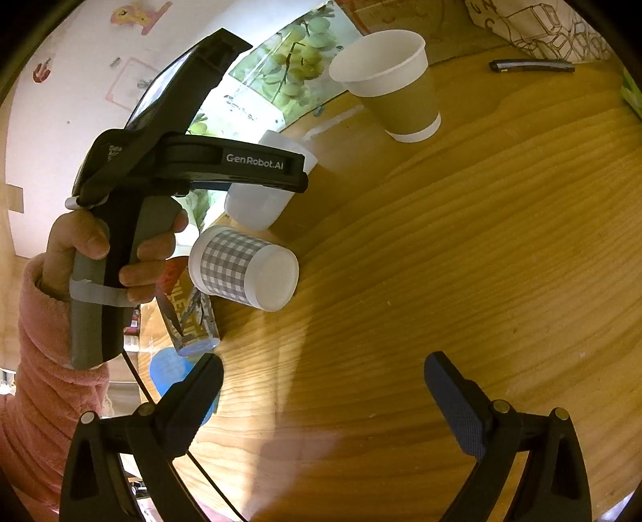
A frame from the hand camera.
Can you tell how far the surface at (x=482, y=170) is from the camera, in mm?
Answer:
139
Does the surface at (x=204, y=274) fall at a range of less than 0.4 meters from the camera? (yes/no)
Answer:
yes
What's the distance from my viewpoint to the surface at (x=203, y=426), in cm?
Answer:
27.7
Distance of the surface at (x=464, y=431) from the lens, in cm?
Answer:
6.7
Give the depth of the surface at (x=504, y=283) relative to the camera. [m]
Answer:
0.125
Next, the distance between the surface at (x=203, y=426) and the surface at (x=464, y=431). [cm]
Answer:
34.0
